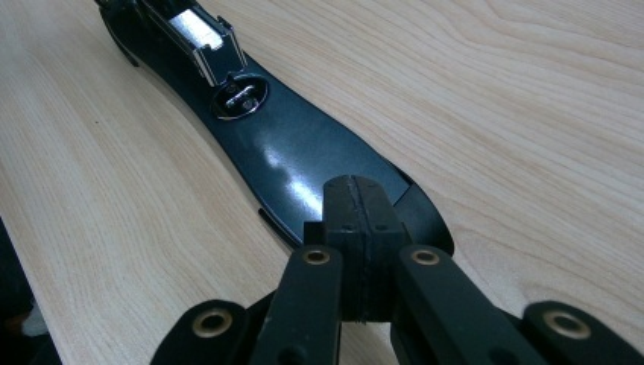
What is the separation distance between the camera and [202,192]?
145mm

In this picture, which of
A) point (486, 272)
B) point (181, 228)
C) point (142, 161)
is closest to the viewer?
point (486, 272)

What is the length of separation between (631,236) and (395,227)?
10.3 cm

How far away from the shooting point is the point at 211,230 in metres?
0.14

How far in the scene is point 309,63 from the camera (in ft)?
0.58

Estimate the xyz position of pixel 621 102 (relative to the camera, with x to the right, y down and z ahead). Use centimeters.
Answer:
(13.0, -3.4, 14.2)

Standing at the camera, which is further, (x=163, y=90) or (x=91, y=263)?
(x=163, y=90)

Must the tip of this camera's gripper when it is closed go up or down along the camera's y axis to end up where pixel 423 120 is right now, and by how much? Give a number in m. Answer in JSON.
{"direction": "up", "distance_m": 0.034}

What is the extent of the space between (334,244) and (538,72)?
14.7 centimetres

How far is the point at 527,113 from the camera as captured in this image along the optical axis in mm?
145

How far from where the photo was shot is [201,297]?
4.84 inches

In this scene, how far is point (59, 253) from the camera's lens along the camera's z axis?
0.14 m

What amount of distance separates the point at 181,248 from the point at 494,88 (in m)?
0.16

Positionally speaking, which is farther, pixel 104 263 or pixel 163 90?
pixel 163 90

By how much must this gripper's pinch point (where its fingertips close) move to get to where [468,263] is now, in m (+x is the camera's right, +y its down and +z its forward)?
(0.044, 0.023, 0.005)

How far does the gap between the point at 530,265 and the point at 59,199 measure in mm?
200

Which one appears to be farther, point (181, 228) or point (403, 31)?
point (403, 31)

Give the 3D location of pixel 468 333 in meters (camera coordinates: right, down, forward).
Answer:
(0.021, 0.022, 0.047)

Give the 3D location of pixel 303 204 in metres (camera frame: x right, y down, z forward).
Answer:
(-0.007, 0.008, 0.121)

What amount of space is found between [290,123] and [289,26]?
0.284ft

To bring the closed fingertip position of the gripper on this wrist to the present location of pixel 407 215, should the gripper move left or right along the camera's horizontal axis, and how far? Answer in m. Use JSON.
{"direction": "right", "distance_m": 0.018}

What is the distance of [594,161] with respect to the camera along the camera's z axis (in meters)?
0.13

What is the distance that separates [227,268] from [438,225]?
0.08 metres

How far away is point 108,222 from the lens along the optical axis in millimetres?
144

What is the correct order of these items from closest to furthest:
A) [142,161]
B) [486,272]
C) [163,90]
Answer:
[486,272] → [142,161] → [163,90]

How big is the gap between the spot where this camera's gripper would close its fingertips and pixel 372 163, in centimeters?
2.2

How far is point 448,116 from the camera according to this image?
5.89 inches
